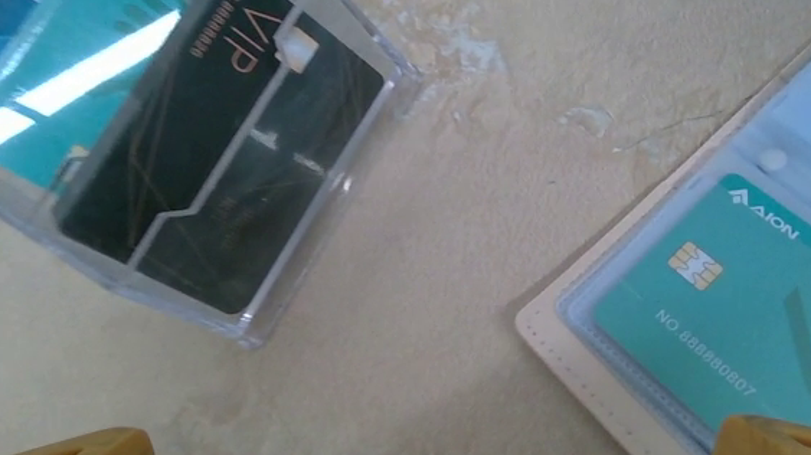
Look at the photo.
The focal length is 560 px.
<question>If the gripper drifted off the teal card located at 748,313 and ended up over the black VIP card located at 156,157, which way did it drift, left or right?</question>
<answer>left</answer>
<question>If you average the pixel positions of the black VIP card located at 156,157 and the teal card located at 748,313, is the result to the left or right of the teal card located at 748,313?</question>
<answer>left</answer>
